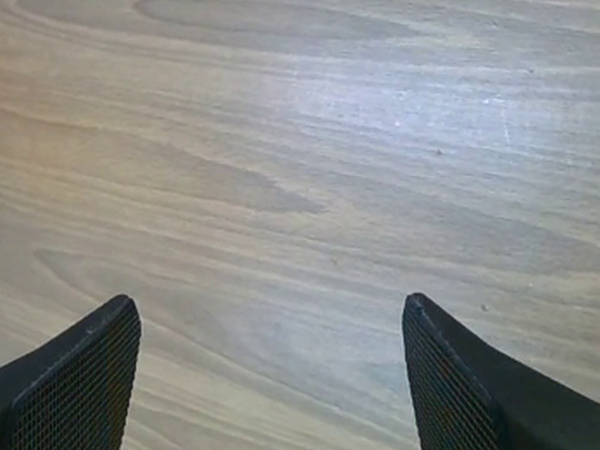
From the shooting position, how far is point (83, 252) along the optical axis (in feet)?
1.245

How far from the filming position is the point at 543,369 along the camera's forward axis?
25.8 centimetres

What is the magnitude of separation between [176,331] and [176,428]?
51 millimetres

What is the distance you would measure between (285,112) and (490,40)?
0.096 m

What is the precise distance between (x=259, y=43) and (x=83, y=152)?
0.416 feet

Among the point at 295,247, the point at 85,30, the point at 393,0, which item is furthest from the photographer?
the point at 85,30

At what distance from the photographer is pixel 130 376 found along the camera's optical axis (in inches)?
5.44

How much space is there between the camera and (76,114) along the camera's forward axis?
377 mm

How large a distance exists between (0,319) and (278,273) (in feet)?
0.687

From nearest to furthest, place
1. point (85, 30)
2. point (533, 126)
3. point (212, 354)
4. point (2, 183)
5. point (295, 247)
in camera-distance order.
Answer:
point (533, 126)
point (295, 247)
point (212, 354)
point (85, 30)
point (2, 183)

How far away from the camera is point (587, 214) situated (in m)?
0.247

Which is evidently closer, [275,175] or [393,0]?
[393,0]

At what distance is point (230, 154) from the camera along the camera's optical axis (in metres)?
0.325

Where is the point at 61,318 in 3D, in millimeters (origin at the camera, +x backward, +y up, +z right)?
(-393, -54, -139)

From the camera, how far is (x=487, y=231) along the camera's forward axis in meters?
0.266

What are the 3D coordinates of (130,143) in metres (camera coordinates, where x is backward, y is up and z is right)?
(-0.358, 0.043, -0.090)

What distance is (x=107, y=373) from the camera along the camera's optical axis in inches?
4.77

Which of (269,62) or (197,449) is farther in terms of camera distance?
(197,449)

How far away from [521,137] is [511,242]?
4.0cm

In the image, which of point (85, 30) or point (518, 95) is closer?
point (518, 95)

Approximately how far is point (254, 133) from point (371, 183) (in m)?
0.064

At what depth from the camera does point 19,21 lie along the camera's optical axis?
0.397 meters

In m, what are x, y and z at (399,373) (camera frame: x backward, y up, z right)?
(-0.288, -0.063, 0.042)
